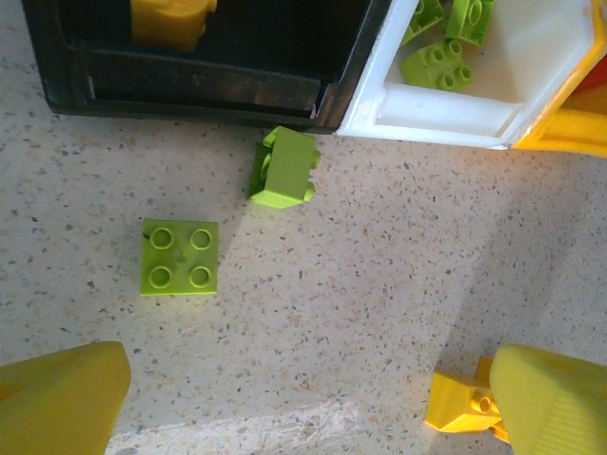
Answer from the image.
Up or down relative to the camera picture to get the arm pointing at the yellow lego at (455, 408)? down
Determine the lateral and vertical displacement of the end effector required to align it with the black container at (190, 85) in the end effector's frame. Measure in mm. 47 to the left, 57 up
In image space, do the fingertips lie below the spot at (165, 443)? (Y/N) N
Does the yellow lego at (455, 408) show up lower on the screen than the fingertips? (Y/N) Y
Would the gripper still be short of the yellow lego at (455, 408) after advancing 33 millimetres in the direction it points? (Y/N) Y
